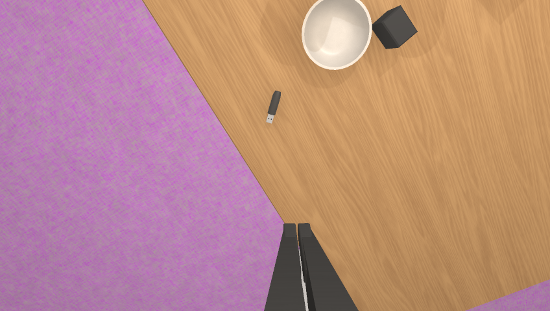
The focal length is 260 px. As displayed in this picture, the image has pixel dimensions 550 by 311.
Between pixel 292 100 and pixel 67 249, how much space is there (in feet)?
4.871

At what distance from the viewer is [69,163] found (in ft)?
3.713

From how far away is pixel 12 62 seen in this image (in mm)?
994

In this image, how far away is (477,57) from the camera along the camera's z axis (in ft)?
1.115

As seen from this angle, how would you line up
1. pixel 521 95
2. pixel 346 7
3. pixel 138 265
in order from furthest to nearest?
1. pixel 138 265
2. pixel 521 95
3. pixel 346 7

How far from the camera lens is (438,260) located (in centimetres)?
44.8

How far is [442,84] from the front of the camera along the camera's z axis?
35.1 cm

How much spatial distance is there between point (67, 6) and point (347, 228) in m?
1.181

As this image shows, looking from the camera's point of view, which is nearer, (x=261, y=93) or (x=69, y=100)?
(x=261, y=93)

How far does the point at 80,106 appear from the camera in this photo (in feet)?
3.447

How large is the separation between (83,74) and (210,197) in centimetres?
68.9

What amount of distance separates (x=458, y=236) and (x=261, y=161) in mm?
345

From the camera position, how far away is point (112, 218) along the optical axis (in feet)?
4.017

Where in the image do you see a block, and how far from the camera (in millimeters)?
[394, 28], 292 millimeters

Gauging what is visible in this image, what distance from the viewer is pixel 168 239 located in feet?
4.150

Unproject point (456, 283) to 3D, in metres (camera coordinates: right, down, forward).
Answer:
(0.319, 0.226, 0.465)

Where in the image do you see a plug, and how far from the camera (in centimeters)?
(273, 106), 34.6 centimeters

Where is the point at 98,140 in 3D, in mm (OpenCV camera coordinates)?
(-734, -63, 1098)

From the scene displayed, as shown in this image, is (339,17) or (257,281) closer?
(339,17)

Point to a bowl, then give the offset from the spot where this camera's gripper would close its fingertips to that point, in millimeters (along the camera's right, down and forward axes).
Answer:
(336, 32), offset (66, -188, 194)
